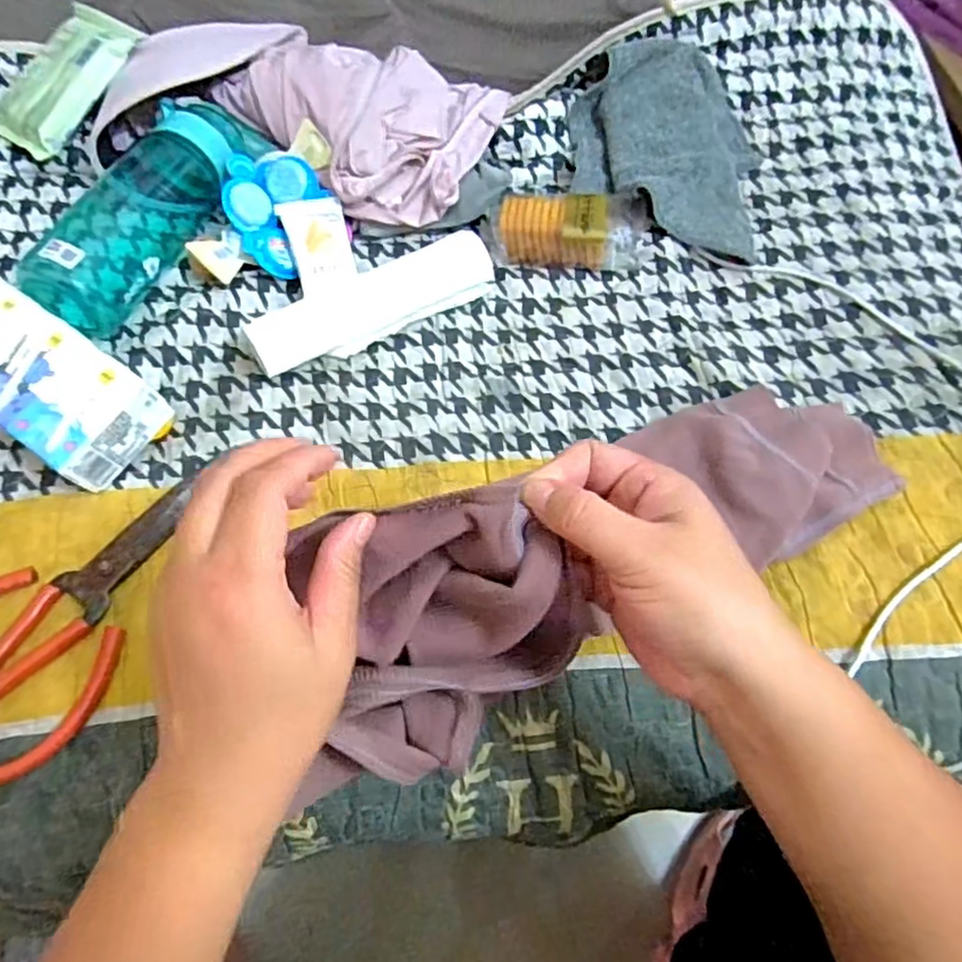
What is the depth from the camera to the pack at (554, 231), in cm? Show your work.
Edges: (481, 231), (646, 231)
Physical size across the line of sight ≈ 13.3 cm
Size in the image = 646 - 481 = 165 px
Focal length ≈ 660 px
Distance from the camera = focal length * physical size / size in the image = 660 * 13.3 / 165 = 53.2 cm
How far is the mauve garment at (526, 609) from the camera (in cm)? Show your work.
Edges: (292, 804), (872, 434)
Physical size across the line of sight ≈ 36.1 cm
Size in the image = sqrt((872 - 292)^2 + (804 - 434)^2) = 688 px
Distance from the camera = focal length * physical size / size in the image = 660 * 36.1 / 688 = 34.6 cm
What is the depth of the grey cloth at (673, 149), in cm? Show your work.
Edges: (672, 39), (673, 238)
Physical size across the line of sight ≈ 16.9 cm
Size in the image = sqrt((673 - 672)^2 + (238 - 39)^2) = 199 px
Distance from the camera = focal length * physical size / size in the image = 660 * 16.9 / 199 = 56.1 cm
